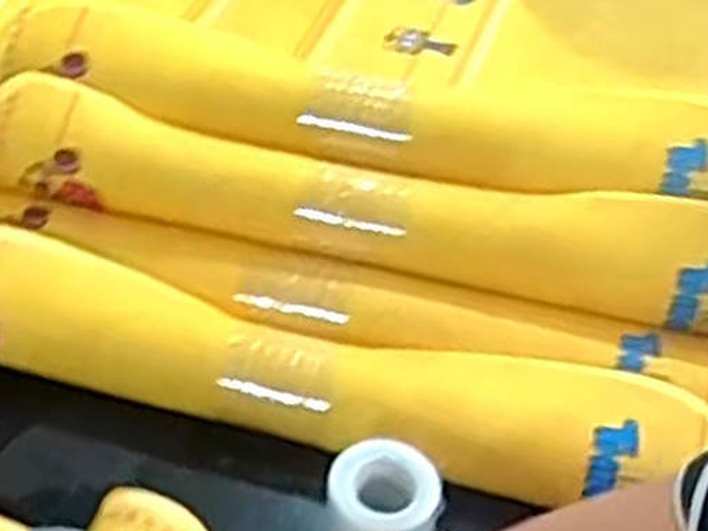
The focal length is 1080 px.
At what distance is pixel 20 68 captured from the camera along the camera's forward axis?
27.87 inches

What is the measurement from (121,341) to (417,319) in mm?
178

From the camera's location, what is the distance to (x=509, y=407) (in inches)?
23.92

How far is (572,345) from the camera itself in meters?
0.629

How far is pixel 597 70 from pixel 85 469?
0.577 m

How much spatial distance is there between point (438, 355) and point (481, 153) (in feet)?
0.429

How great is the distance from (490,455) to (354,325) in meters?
0.118

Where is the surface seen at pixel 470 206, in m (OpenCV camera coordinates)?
(0.070, -0.036, 0.660)

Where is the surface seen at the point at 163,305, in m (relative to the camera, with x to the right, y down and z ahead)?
(-0.114, 0.024, 0.641)

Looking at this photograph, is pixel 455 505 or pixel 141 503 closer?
pixel 141 503

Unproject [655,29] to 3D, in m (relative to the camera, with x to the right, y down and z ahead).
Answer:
(0.266, -0.210, 0.984)

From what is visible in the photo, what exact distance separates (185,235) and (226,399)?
0.115 meters

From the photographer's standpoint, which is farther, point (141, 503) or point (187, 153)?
point (187, 153)

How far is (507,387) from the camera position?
0.615m

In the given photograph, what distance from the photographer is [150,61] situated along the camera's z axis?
694 millimetres

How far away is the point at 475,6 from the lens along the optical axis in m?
1.061

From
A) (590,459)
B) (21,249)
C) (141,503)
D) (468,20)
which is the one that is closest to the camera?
(141,503)

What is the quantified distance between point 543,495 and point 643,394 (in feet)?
0.252

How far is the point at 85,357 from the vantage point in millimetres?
633

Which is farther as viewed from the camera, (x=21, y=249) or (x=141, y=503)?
(x=21, y=249)

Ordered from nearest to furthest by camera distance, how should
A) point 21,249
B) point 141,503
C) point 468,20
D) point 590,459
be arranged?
point 141,503
point 590,459
point 21,249
point 468,20

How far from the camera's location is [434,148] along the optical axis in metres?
0.679

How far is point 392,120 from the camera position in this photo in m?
0.686
